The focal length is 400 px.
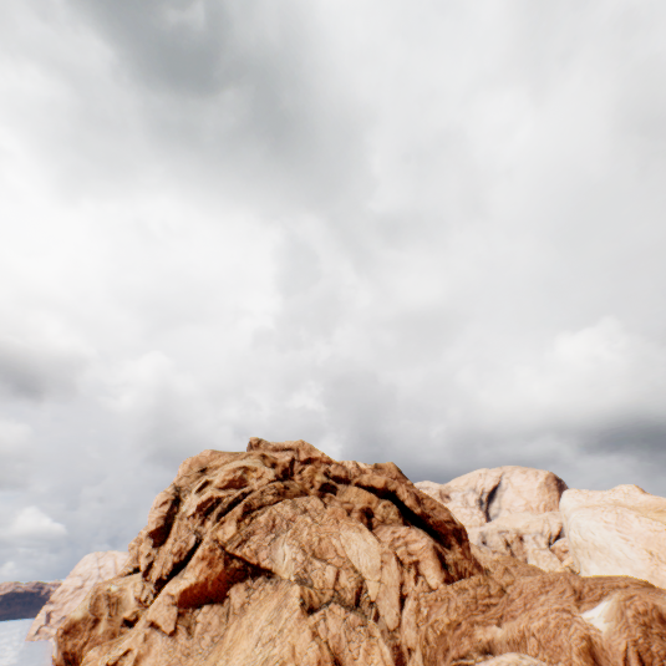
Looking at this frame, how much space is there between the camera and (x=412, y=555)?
3110cm

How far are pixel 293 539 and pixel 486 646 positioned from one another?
14.0 meters

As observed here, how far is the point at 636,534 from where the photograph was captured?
27525 millimetres

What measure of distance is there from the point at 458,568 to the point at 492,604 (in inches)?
496

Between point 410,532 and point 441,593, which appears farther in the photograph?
point 410,532

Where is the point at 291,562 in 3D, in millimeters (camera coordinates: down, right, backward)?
(16707, -2889, -26982)

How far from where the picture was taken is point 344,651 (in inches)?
885

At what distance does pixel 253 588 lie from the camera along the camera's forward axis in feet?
86.5

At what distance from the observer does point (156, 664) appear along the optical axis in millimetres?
22824

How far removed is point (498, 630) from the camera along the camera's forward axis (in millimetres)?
21046

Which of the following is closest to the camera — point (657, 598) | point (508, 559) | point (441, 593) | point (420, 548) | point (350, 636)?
point (657, 598)

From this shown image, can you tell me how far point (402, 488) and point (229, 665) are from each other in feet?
72.4

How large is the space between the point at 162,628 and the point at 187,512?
7585mm

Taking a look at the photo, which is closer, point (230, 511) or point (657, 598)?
point (657, 598)

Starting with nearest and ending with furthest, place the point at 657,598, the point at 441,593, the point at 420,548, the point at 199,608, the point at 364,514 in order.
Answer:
the point at 657,598
the point at 199,608
the point at 441,593
the point at 420,548
the point at 364,514

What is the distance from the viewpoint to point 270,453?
129ft

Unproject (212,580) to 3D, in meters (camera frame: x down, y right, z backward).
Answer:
(17.42, -8.23, -26.15)

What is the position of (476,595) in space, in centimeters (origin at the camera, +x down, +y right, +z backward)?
(1840, 978, -2543)

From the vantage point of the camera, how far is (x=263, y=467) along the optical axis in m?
34.6

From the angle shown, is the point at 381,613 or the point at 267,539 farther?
the point at 267,539

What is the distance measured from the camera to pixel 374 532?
33017mm

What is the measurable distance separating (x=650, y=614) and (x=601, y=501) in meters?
18.5

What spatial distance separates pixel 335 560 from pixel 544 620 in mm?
13783
